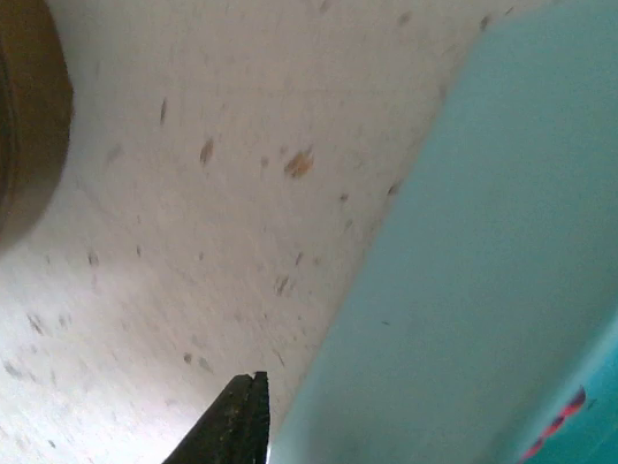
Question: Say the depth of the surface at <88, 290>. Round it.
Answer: 11 cm

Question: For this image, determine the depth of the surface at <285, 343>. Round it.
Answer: 12 cm

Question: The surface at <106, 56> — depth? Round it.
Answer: 9 cm

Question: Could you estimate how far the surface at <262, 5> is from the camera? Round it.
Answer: 9 cm

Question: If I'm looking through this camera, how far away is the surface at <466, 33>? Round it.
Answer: 9 cm

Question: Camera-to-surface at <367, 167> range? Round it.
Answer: 10 cm

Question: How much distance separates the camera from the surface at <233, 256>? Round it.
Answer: 11 cm

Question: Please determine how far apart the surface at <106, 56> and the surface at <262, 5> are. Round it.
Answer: 3 cm

